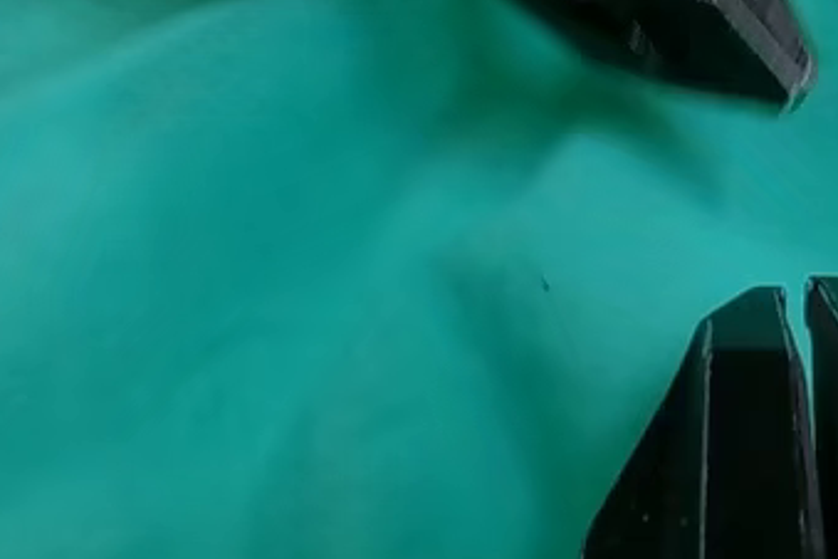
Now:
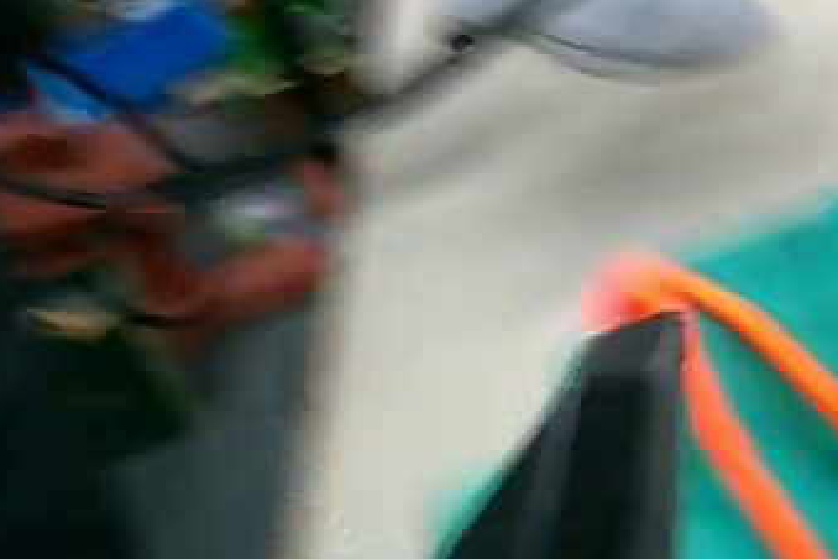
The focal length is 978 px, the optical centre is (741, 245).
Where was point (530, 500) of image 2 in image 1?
on the gripper
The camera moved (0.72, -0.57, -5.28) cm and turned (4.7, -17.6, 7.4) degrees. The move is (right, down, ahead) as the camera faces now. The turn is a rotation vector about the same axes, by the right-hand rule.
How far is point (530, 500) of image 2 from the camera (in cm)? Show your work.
Match in image 1: it moves with the camera, so can't triangulate
Depth ≈ 6.9 cm
